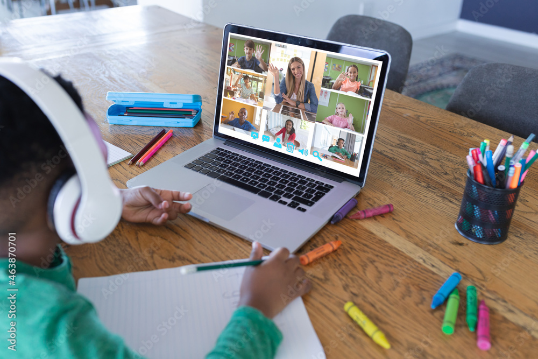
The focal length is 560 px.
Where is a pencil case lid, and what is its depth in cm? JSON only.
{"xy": [155, 99], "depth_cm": 117.5}
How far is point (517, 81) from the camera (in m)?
1.276
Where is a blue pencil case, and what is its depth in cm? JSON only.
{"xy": [153, 103], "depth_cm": 119.0}
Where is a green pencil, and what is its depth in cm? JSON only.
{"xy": [219, 266], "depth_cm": 75.6}
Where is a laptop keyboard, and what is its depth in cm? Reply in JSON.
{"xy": [261, 178], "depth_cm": 98.5}
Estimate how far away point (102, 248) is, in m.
0.852
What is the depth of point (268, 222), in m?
0.882
